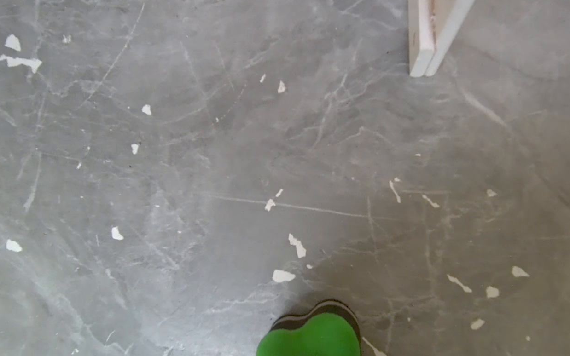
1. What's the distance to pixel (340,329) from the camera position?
10.6 cm
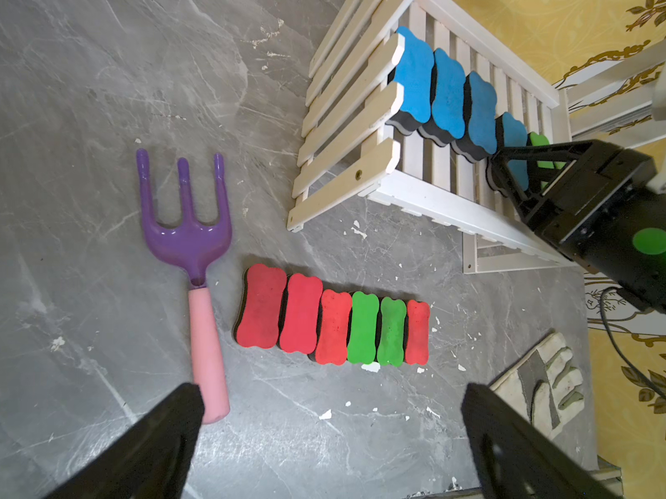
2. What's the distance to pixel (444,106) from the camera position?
22.0 cm
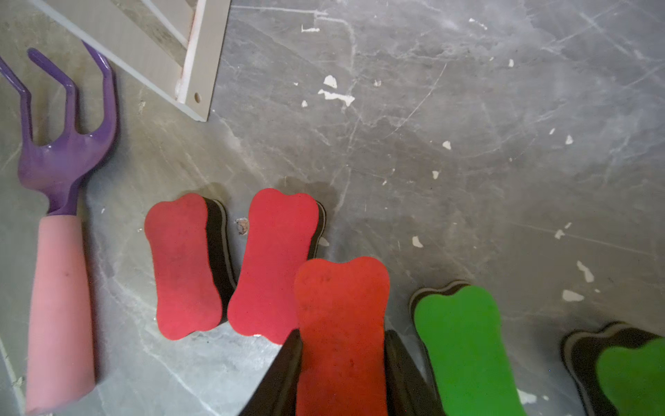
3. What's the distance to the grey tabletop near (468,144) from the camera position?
13.6 cm
